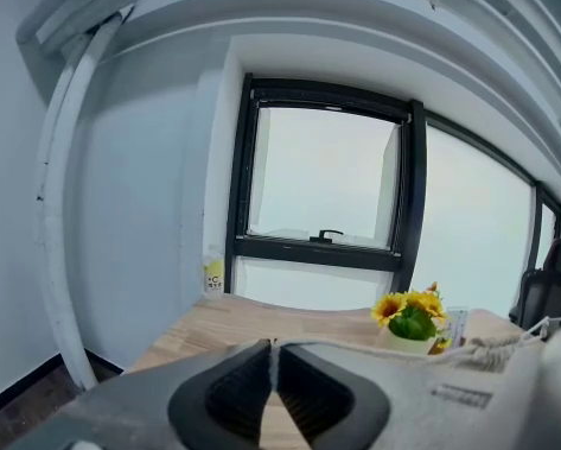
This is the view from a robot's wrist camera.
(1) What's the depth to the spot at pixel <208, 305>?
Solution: 508 mm.
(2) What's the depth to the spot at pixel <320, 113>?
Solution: 870 mm.
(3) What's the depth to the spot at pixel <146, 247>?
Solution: 584 mm.
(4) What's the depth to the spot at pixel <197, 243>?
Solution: 558 mm.
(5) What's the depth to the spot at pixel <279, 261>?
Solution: 890 mm.
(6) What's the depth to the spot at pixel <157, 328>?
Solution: 599 mm.
